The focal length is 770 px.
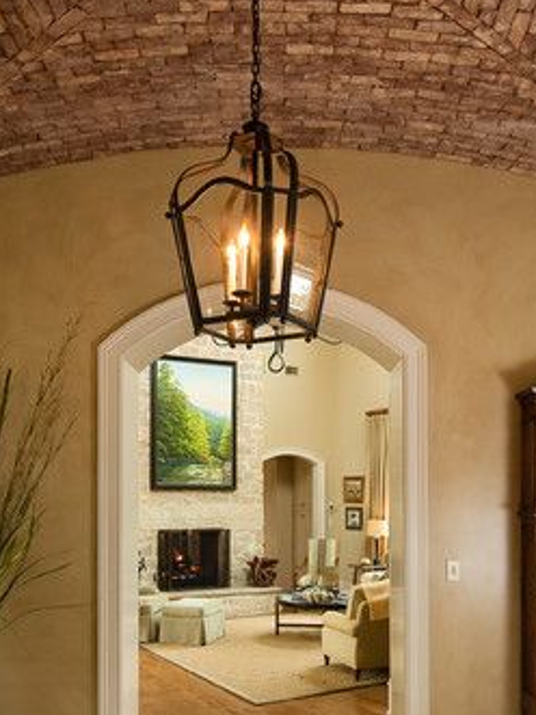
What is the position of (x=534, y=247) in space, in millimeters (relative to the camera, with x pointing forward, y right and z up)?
(4376, 1457, 564)

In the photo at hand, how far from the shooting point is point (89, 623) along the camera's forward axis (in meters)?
4.00

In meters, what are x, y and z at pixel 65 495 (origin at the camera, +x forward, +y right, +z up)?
(4.15, -1.09, -0.77)

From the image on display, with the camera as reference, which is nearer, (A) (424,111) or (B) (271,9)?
(B) (271,9)

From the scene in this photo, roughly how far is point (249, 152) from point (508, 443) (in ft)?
8.96

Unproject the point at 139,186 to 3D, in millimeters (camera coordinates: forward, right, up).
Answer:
(4424, -691, 879)

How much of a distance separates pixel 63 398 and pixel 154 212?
1120mm

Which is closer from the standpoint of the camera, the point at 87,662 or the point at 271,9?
the point at 271,9

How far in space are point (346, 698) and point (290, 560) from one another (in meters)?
7.31

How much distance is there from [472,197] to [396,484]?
1.62 metres

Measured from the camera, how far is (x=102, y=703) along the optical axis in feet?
12.8

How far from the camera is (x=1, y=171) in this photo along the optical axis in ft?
14.4

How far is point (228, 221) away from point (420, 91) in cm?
225

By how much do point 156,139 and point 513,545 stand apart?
2.87 meters

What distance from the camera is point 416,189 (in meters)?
4.43

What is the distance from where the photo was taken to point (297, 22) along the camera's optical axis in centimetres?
344

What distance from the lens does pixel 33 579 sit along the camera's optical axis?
13.3 ft

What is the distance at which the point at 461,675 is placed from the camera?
3926mm

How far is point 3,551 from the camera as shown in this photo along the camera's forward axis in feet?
12.5

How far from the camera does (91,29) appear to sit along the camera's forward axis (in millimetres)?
3435
